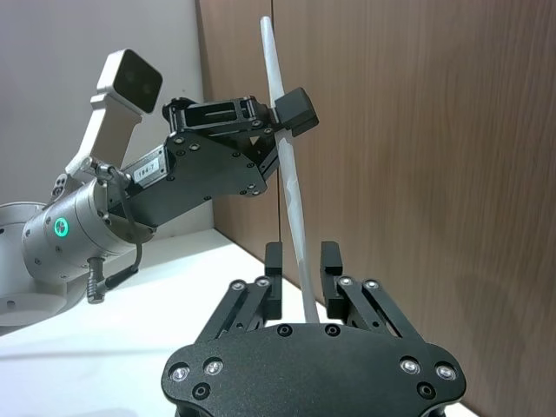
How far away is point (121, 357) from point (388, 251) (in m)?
0.397

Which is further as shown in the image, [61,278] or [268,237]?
[268,237]

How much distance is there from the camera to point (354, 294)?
14.9cm

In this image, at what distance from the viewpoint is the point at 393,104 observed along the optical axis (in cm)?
39.6

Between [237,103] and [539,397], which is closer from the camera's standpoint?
[237,103]

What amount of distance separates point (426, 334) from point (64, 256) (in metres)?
0.394

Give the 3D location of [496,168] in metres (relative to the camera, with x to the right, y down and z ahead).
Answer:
(0.201, -0.037, 0.315)

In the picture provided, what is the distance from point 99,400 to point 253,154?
37.9 centimetres

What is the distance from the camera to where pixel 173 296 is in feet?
2.056

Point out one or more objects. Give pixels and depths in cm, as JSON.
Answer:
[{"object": "straw", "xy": [291, 192], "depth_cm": 19.7}]

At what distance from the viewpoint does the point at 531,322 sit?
1.019 ft

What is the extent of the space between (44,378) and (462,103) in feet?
1.962

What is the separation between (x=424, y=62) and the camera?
1.165ft

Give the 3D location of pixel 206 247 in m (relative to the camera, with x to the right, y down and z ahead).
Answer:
(-0.179, 0.095, 0.833)

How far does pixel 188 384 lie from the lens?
10.1cm

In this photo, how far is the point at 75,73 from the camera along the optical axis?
72.8cm

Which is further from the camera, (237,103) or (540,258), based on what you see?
(540,258)

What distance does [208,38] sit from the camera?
2.600ft
